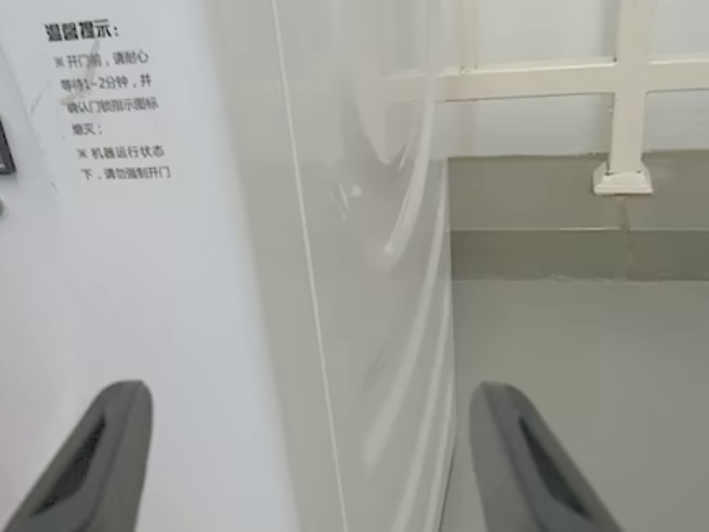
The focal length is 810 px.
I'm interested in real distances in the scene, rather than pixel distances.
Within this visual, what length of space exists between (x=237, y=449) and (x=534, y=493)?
0.691 ft

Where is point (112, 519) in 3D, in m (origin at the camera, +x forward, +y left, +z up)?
(0.084, 0.027, -0.028)

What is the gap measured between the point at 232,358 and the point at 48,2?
12.1 centimetres

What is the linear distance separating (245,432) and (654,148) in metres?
1.165

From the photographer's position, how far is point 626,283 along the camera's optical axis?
1.104 meters

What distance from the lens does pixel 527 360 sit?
95.9 cm

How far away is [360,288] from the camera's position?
0.388 meters

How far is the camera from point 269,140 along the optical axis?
10.33 inches

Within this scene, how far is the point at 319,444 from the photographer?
322 millimetres

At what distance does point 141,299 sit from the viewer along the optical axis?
26.3 cm

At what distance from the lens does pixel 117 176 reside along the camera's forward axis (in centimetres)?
24.4

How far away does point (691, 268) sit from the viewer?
3.549 ft

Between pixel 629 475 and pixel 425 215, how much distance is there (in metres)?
0.369

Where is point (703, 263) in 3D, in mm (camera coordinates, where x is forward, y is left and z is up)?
(1078, -442, 1)

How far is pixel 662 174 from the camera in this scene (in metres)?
1.224

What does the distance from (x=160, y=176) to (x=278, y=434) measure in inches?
3.97

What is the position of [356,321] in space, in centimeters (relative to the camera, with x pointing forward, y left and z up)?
(38.3, 0.1, -2.6)
